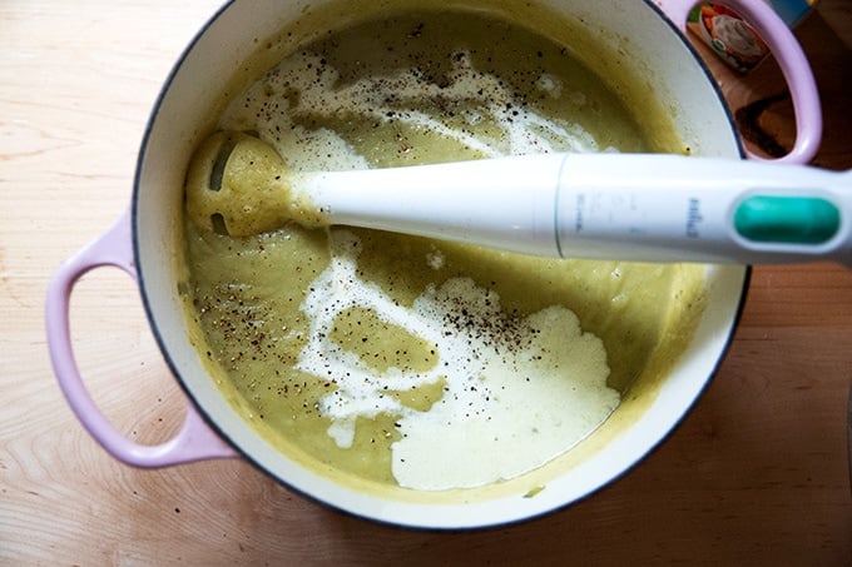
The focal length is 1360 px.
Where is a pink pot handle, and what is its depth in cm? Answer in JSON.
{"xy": [70, 374], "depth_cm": 57.6}
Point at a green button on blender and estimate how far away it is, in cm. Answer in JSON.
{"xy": [787, 219], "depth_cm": 52.5}
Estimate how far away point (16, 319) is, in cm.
66.6
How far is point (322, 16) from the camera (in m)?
0.676
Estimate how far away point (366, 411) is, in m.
0.650
